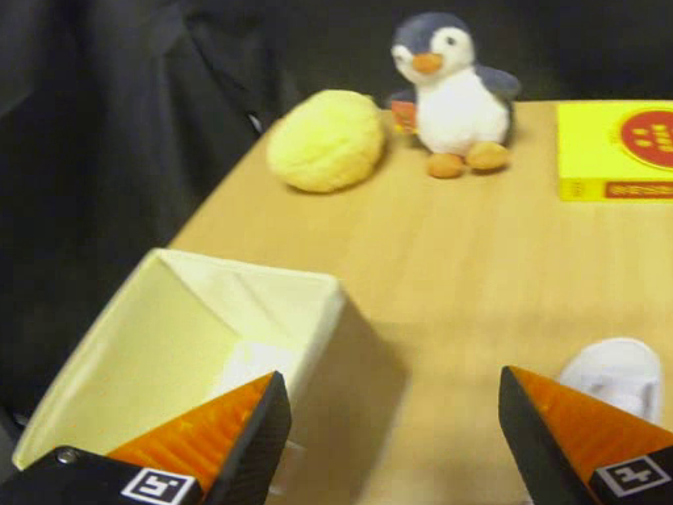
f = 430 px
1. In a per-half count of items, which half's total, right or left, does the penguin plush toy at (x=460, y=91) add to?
right
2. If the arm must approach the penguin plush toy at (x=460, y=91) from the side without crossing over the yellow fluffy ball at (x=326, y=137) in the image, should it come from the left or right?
right
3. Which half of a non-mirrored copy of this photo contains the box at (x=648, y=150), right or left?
right
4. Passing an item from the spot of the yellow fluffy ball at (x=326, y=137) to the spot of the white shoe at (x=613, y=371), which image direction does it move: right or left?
right
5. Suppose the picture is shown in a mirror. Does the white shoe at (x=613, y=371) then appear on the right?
no
